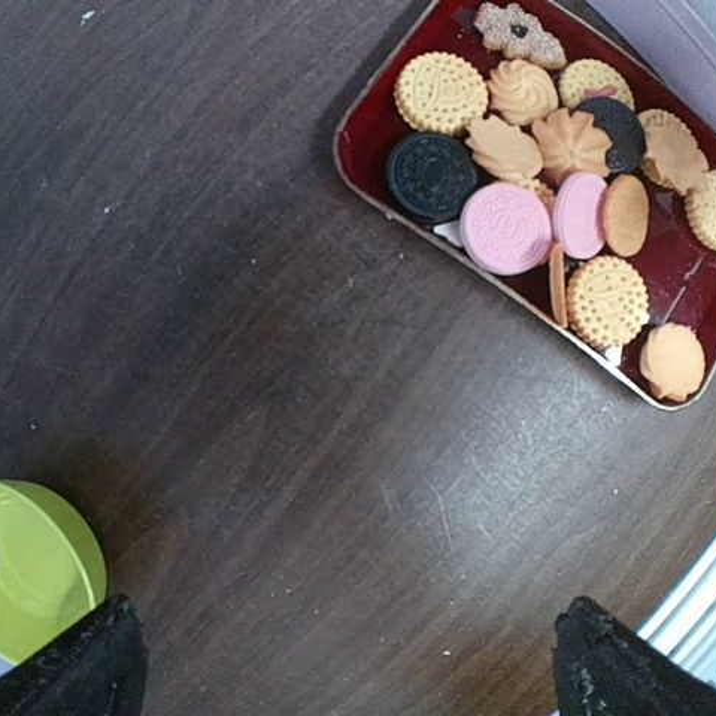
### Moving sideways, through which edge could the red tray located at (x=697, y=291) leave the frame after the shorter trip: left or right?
Right

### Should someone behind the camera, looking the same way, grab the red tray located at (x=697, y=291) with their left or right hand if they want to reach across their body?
Left

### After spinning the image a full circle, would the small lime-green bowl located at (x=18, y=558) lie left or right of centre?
Left

